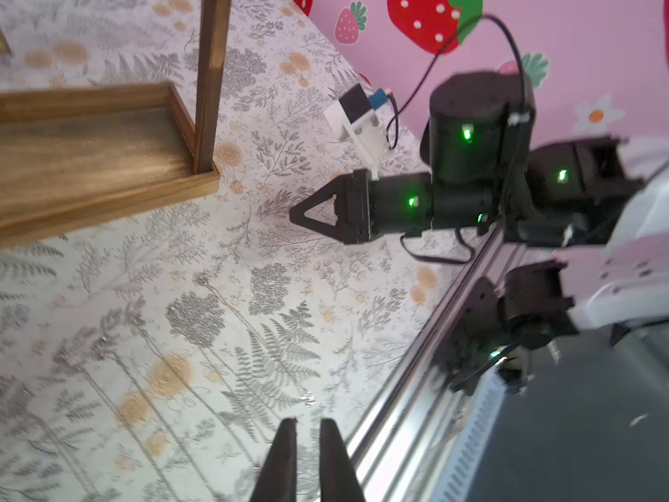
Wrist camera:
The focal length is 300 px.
From the camera's point of view, is the surface at (x=164, y=344) or the surface at (x=268, y=257) farther away? Use a full sentence.
Measured from the camera, the farther of the surface at (x=268, y=257) and the surface at (x=164, y=344) is the surface at (x=268, y=257).

From the camera's point of view, is the surface at (x=381, y=386) or the surface at (x=578, y=174) farther away? Use a full sentence.
Measured from the camera, the farther of the surface at (x=578, y=174) and the surface at (x=381, y=386) is the surface at (x=381, y=386).

From the camera's point of view, is the surface at (x=470, y=41) or the surface at (x=291, y=290) farther away? Use a full sentence.
Measured from the camera, the farther of the surface at (x=291, y=290) and the surface at (x=470, y=41) is the surface at (x=470, y=41).

How far back from the lens is the surface at (x=610, y=406), in millimeters? Use a full sentence.
The depth of the surface at (x=610, y=406) is 543 mm.

What's the straight distance from the surface at (x=291, y=290) over to the surface at (x=578, y=174), in millimeters? Use a full sentence.
The straight-line distance between the surface at (x=291, y=290) and the surface at (x=578, y=174) is 302 mm.

Report the point-to-point distance between the surface at (x=610, y=406) and the surface at (x=164, y=344). In millimeters, please. Use a full sentence.
distance from the surface at (x=610, y=406) to the surface at (x=164, y=344) is roughly 705 mm

